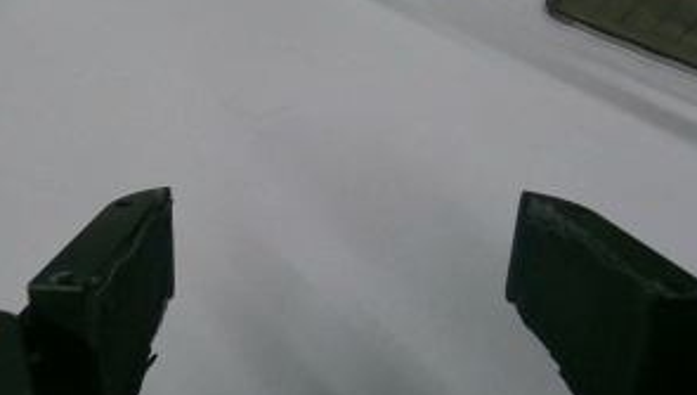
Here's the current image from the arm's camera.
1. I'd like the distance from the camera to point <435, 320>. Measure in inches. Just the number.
5.6
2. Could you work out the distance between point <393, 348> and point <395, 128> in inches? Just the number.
3.1
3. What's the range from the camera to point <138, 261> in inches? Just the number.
3.0
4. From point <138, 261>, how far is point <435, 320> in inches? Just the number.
3.5
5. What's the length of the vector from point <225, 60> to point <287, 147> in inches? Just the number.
2.2
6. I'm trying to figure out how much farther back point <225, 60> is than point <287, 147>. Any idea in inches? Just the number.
1.1
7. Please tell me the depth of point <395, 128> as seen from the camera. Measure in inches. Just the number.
7.2
